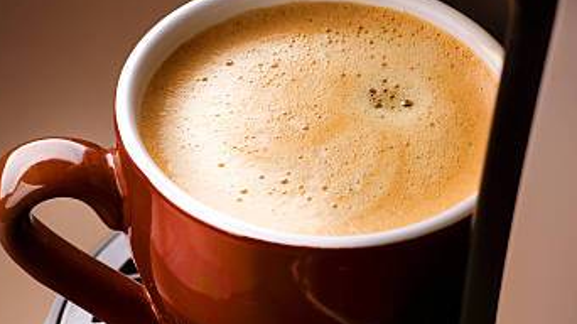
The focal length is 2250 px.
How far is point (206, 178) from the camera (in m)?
0.394
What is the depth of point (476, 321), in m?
0.346
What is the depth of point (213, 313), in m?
0.394
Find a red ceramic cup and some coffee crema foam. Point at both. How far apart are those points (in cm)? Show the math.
Red ceramic cup: pixel (220, 247), depth ≈ 37.9 cm
Coffee crema foam: pixel (321, 117), depth ≈ 39.9 cm
Difference in the image plane ≈ 2.9 cm
Depth difference = 39.9 - 37.9 = 2.0 cm
Distance = √(difference in the image plane² + depth difference²) = √(2.9² + 2.0²) = 3.5 cm
